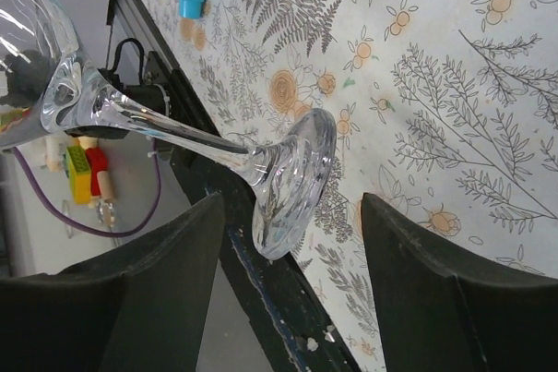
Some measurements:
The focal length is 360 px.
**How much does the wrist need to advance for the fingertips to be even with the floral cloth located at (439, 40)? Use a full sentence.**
The forward distance from the fingertips along the tool axis to the floral cloth is 11.7cm.

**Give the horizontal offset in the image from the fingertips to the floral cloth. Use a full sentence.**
For the fingers to line up with the floral cloth, the hand should shift 9.0cm right.

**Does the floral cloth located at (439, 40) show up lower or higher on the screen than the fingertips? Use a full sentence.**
In the photo, the floral cloth located at (439, 40) appears higher than the fingertips.

